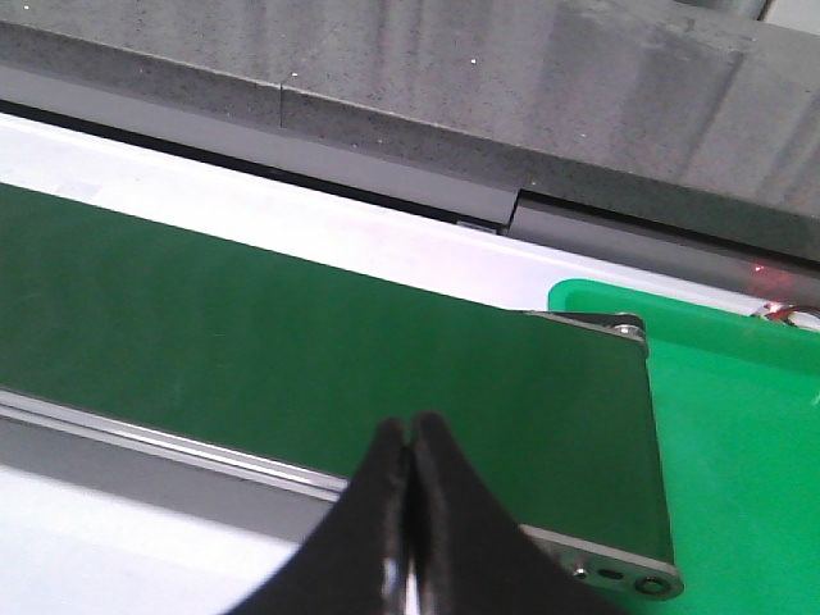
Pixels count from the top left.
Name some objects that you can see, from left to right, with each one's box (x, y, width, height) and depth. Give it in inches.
- dark green board: [0, 186, 671, 375]; 13.6 in
- dark green board: [550, 281, 270, 334]; 18.6 in

